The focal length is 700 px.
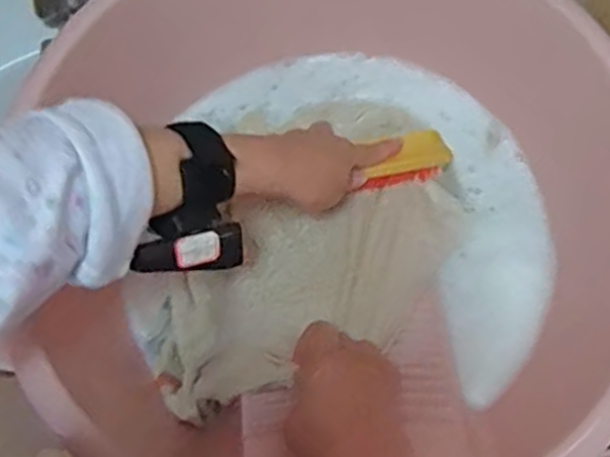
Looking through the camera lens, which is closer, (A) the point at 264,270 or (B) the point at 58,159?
(B) the point at 58,159

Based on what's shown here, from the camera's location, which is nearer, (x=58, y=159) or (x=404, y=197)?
(x=58, y=159)

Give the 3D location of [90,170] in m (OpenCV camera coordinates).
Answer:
(-0.109, -0.029, 0.362)

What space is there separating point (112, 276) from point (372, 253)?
21.6 centimetres

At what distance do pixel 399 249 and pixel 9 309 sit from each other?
29.5 centimetres

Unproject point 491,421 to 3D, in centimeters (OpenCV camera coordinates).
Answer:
(14.2, 14.7, 52.6)

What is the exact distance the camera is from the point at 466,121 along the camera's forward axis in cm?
63.4

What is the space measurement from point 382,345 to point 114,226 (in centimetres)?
20.7

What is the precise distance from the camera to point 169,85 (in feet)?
2.067

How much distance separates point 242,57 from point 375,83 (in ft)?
0.409

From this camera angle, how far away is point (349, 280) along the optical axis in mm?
527

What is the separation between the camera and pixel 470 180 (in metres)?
0.617

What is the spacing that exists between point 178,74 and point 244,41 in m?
0.065

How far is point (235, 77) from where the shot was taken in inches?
25.67

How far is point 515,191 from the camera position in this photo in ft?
2.006

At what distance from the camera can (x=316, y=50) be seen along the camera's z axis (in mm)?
656

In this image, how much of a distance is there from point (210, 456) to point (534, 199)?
347mm

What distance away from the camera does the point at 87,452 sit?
43.9cm

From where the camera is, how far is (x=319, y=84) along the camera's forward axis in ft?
2.156

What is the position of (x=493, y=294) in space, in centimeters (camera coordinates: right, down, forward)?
(15.8, 5.6, 58.1)
